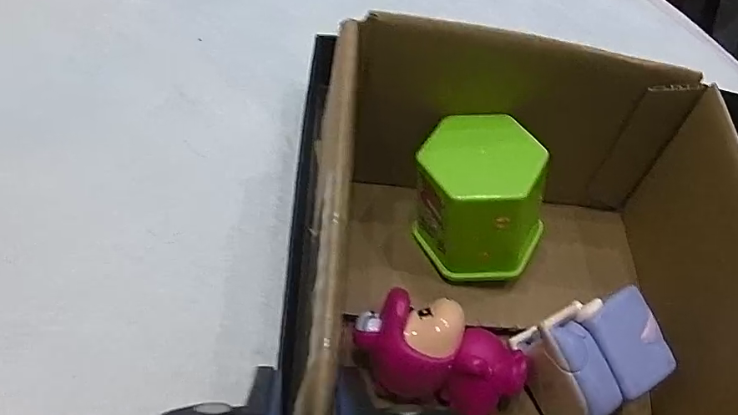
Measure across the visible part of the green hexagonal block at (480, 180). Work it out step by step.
Physical size ~ 6.9 cm
Opposite edges: (475, 281), (484, 114)
Size in the image = sqrt((484 - 475)**2 + (281 - 114)**2) = 167 px
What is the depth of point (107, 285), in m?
0.269
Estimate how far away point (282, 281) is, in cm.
27.4
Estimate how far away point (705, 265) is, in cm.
21.3
